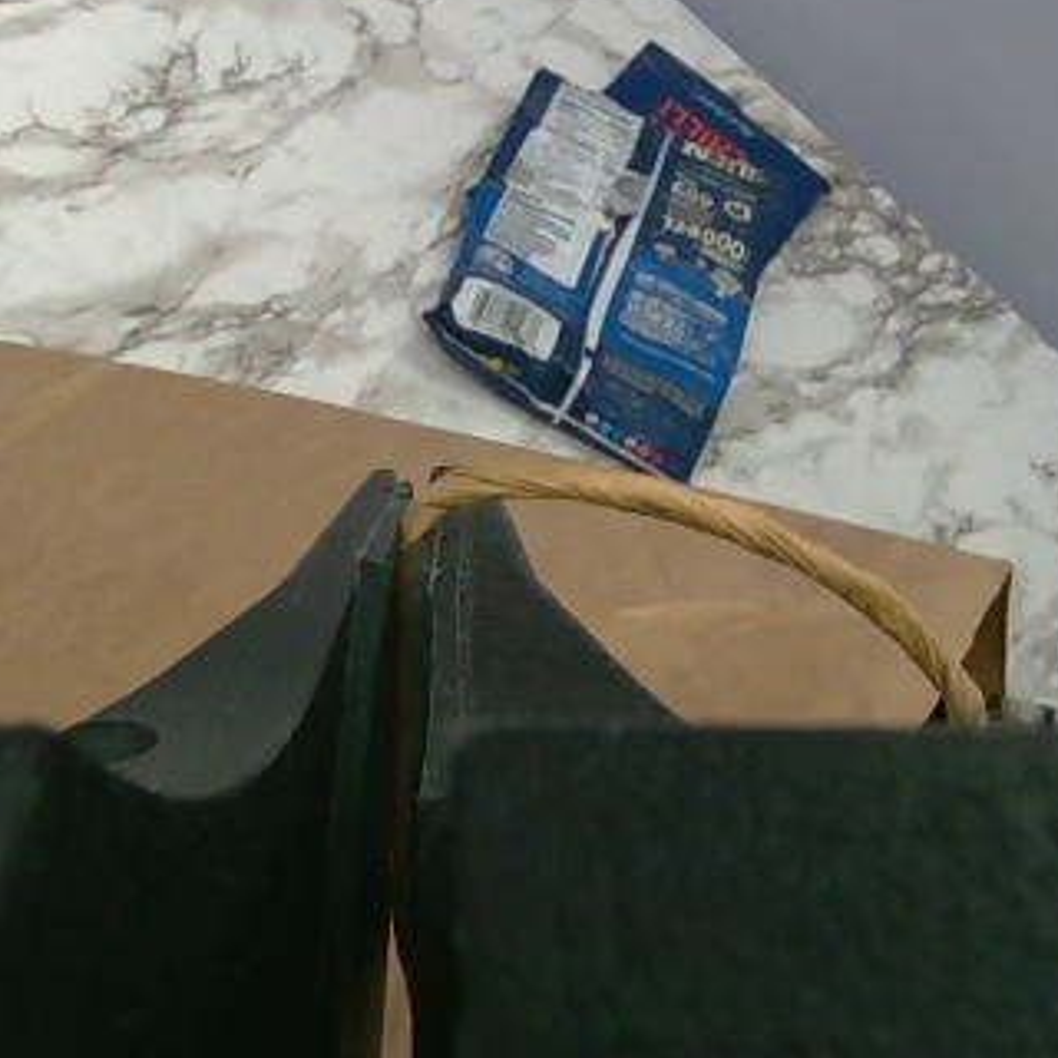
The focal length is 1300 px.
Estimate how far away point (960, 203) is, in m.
0.777
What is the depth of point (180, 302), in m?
0.556
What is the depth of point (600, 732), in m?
0.033
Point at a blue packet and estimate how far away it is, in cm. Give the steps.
Position in the image: (629, 213)
Endpoints: (480, 178), (749, 304)
Span in the image = sqrt((749 - 480)^2 + (304 - 178)^2) = 297 px
True span ≈ 14.4 cm
Depth = focal length * true span / span in the image = 1300 * 14.4 / 297 = 63.0 cm
